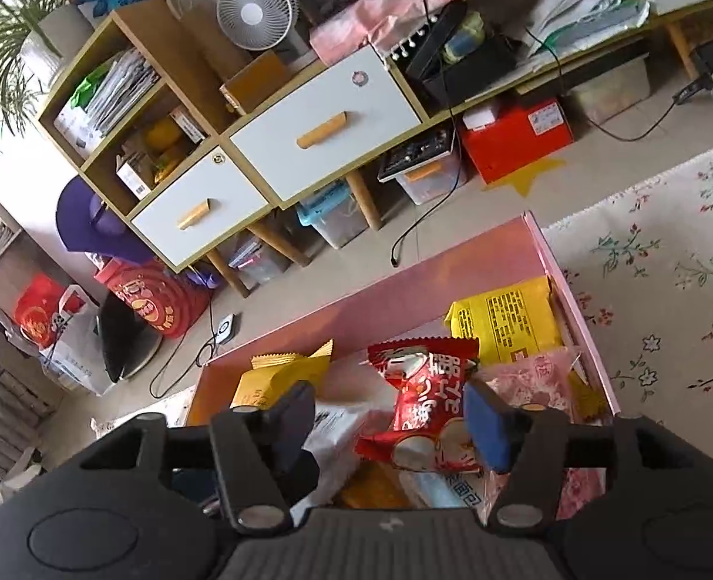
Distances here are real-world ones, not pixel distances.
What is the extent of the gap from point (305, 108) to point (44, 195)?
116.5cm

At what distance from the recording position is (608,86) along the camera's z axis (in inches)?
29.11

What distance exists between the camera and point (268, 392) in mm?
240

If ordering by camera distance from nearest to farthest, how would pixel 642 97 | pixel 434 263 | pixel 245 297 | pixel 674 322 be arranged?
pixel 674 322, pixel 434 263, pixel 642 97, pixel 245 297

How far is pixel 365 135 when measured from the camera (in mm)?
857

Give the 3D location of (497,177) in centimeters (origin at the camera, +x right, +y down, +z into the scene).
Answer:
(30.5, -24.5, 89.6)

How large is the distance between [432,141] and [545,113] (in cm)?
24.8

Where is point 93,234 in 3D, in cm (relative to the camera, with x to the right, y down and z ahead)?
(-75.8, -15.5, 108.7)

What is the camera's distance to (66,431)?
5.102ft

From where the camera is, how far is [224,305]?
126.4 cm

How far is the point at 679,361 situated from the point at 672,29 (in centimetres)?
91.5

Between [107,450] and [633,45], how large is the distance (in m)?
1.015

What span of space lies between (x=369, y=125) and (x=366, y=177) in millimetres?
173

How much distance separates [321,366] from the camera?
0.259 m

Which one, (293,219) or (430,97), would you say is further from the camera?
(293,219)

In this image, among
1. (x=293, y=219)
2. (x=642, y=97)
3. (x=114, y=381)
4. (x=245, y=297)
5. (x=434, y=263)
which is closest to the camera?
(x=434, y=263)

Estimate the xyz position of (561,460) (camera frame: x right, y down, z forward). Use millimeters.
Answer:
(36, 31, 68)

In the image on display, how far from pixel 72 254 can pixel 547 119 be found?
1.687 m

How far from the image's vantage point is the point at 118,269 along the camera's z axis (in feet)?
3.937

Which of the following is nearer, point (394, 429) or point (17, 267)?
point (394, 429)

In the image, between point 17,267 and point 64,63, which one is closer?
point 64,63

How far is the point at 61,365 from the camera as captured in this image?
1.405 meters

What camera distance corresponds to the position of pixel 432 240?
89.7 centimetres
